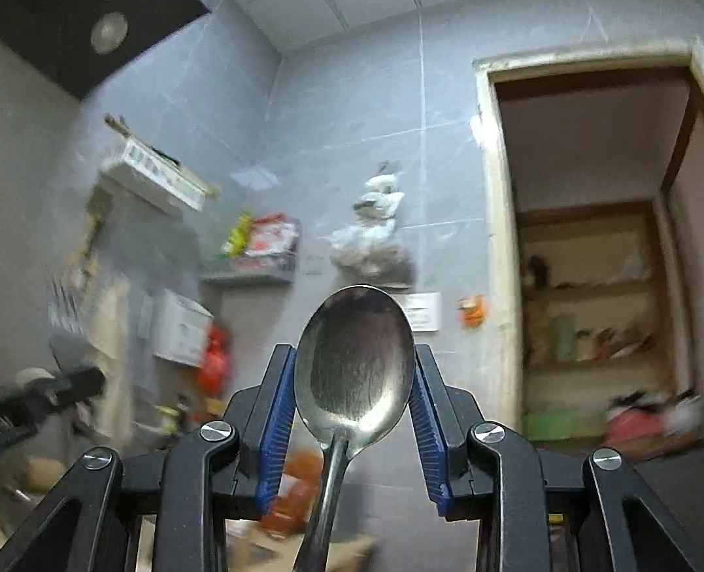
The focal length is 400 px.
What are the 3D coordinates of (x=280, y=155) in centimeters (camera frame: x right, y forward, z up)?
(-22.9, 123.0, 41.5)

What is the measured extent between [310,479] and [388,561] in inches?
10.28

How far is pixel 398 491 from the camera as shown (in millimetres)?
763

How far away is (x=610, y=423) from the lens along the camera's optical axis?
1.467 metres

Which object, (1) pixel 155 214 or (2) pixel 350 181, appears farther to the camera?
(2) pixel 350 181

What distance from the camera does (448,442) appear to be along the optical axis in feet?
0.251

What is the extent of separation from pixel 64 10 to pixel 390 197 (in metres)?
0.805

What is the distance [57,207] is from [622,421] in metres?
2.109

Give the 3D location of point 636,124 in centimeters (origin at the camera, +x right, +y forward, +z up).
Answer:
(140.7, 149.1, 75.5)

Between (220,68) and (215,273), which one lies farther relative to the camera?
(220,68)

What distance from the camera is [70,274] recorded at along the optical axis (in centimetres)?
70.2

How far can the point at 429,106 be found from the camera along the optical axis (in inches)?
40.61

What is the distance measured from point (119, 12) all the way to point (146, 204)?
502mm

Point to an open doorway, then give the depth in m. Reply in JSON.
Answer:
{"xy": [593, 273], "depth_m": 1.906}

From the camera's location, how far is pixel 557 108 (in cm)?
157.1

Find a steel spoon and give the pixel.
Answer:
(351, 384)

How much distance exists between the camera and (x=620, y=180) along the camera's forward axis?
5.936ft

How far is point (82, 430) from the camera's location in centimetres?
66.5

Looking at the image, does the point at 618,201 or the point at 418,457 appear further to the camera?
the point at 618,201
